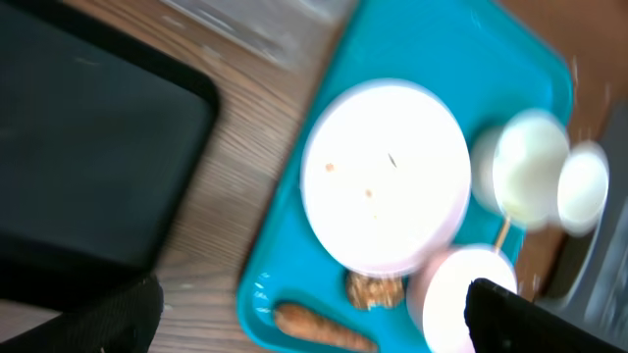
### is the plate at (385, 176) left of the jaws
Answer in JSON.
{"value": false}

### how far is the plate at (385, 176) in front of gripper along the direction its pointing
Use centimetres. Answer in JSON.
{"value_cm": 21.7}

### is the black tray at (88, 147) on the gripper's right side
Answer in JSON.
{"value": false}

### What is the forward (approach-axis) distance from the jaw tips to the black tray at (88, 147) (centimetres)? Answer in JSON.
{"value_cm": 15.3}

